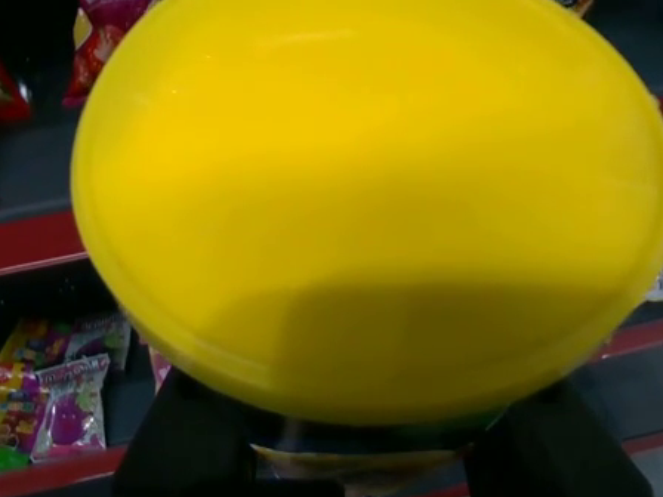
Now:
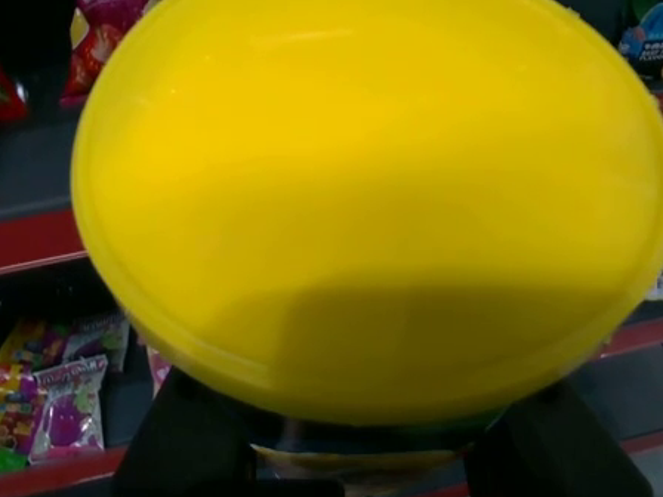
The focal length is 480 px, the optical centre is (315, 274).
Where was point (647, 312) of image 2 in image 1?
[649, 313]
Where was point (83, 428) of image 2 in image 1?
[85, 426]
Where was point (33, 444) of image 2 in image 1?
[35, 443]
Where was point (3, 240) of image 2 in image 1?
[6, 240]
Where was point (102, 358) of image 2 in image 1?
[104, 357]
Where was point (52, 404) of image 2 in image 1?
[54, 403]
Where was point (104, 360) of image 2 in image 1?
[106, 358]
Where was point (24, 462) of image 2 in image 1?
[26, 460]
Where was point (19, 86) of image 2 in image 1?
[23, 86]
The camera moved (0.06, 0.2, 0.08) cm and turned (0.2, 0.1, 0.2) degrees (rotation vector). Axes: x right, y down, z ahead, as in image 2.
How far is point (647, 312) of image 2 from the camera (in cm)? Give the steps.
In image 1: (649, 313)
Lens distortion: small
Without the rotation = (649, 313) rotated by (-0.2, -0.1, -0.2) degrees = (648, 313)
Disparity in x = 648 - 647 = 1 px, too small to triangulate
Estimated depth: about 73.1 cm
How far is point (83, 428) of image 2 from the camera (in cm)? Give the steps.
In image 1: (85, 426)
Lens distortion: small
Without the rotation = (85, 426) rotated by (-0.2, -0.1, -0.2) degrees = (84, 429)
Disparity in x = 84 - 83 = 1 px, too small to triangulate
Estimated depth: about 67.3 cm
